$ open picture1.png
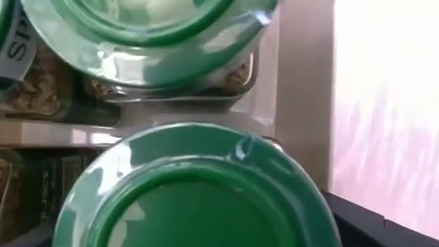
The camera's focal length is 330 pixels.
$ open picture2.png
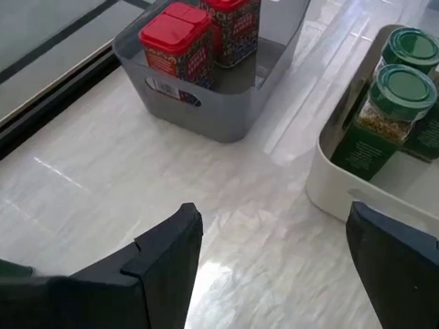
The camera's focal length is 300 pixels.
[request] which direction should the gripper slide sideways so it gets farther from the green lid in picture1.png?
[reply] right
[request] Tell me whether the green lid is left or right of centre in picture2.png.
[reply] right
